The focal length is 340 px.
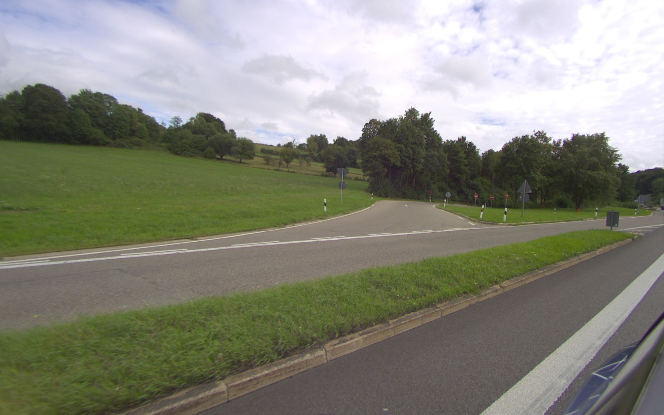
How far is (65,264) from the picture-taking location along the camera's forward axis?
723 centimetres

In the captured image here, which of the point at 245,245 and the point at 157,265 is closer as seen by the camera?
the point at 157,265

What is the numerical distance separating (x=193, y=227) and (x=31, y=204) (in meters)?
8.76

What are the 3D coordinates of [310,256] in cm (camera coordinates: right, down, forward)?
(-44, 131, 874)

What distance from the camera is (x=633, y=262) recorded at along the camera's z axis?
29.0ft

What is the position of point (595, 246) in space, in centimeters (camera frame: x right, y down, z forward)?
(829, 129, 1064)

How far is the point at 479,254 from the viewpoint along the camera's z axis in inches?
317

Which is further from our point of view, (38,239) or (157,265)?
(38,239)

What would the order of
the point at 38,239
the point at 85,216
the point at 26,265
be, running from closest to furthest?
the point at 26,265, the point at 38,239, the point at 85,216

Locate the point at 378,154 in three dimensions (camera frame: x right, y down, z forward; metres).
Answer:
(9.02, -8.35, 60.90)

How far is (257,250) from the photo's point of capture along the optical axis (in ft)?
31.3

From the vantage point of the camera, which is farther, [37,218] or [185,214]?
[185,214]

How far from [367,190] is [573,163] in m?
40.9

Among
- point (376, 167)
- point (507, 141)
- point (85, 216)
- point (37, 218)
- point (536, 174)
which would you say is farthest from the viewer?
point (507, 141)

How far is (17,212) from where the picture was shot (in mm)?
13144

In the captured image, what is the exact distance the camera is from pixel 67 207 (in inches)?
632

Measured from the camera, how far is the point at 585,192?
69905 mm

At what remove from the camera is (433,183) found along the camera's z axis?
258ft

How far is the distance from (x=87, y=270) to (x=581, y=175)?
81.4m

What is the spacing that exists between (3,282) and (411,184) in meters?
72.6

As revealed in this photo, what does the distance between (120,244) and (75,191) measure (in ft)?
47.1

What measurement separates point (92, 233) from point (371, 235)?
31.6ft

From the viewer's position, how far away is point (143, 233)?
11478mm
